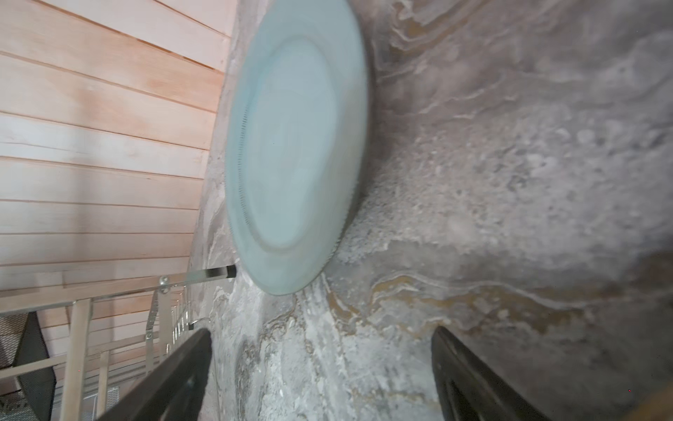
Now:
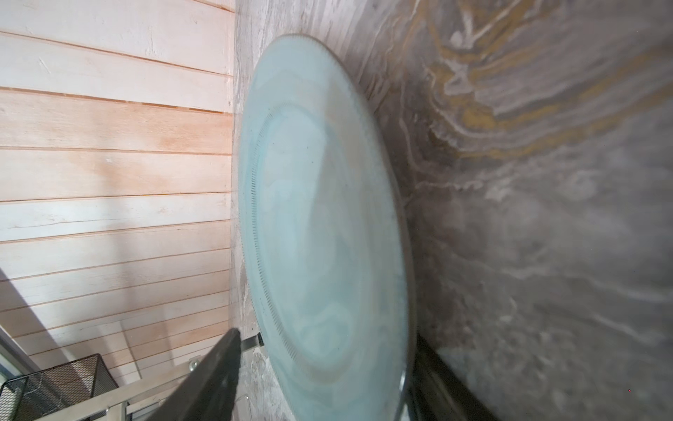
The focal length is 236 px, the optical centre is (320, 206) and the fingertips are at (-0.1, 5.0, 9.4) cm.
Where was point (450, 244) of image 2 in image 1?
[394, 109]
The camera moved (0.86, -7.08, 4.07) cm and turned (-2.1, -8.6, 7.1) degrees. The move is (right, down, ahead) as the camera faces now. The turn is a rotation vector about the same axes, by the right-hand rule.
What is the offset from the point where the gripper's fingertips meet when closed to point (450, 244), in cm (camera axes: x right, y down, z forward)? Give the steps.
Match in image 1: (394, 109)
Lens distortion: small, but non-square pixels can throw off triangulation
Depth by eye ≈ 7.7 cm
Right of the camera = (x − centre x) × depth / focal length = (450 − 320) × 7.7 / 236 = 4.2 cm
Down from the camera = (y − centre y) × depth / focal length = (244 − 206) × 7.7 / 236 = 1.2 cm
Offset = (right, down, depth) − fingertips = (4.2, 1.2, 7.7) − (-0.1, 5.0, 9.4) = (4.3, -3.8, -1.7) cm
Is that point where the fingertips would close? no
